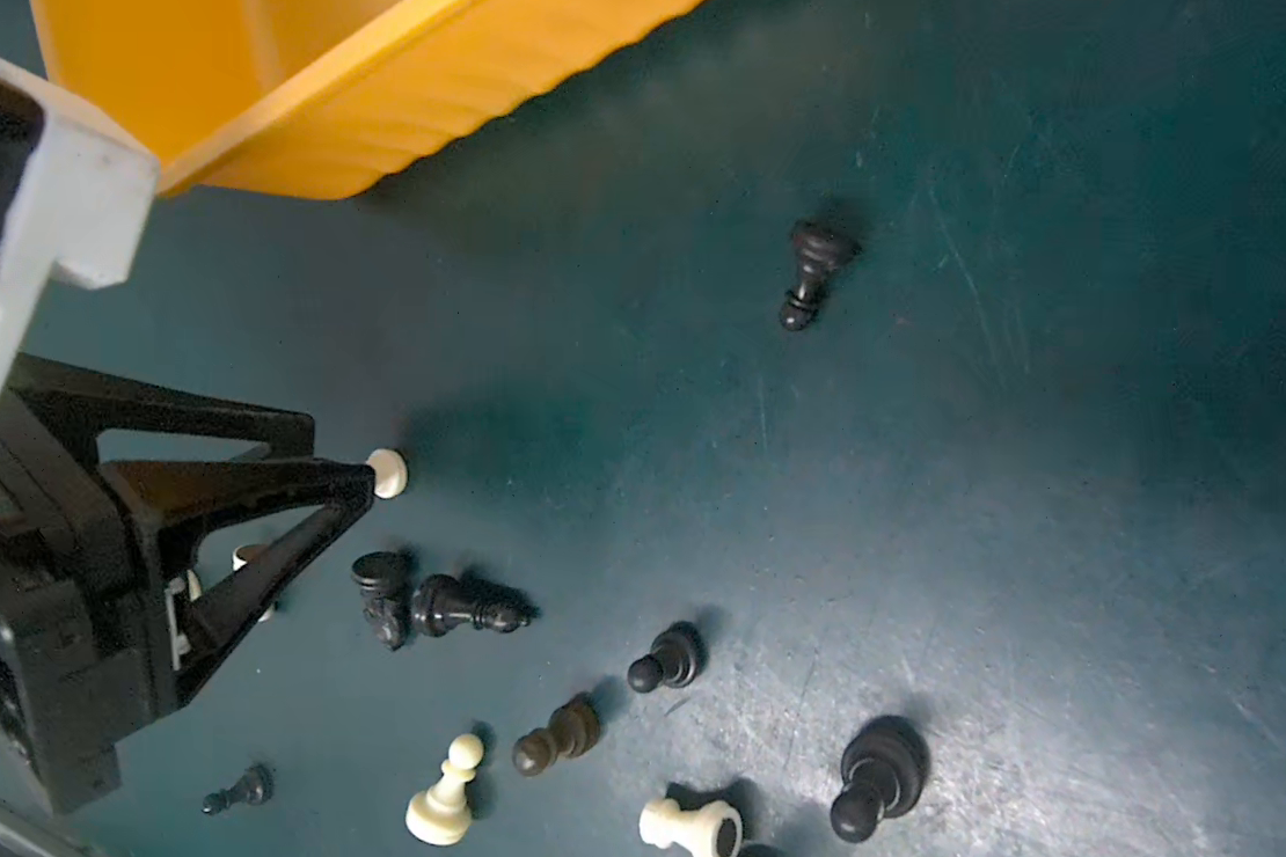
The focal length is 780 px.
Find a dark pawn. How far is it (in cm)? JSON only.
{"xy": [883, 760], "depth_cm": 19.6}
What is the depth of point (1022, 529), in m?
0.184
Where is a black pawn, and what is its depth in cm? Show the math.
Pixel: (574, 726)
Edge pixels: (520, 771), (596, 711)
Span in pixels = √((596 - 520)² + (771 - 711)²) = 97 px
Real span ≈ 3.0 cm
Depth = focal length × real span / span in pixels = 780 × 3.0 / 97 = 24.1 cm
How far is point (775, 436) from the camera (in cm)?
21.0
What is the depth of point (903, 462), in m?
0.195
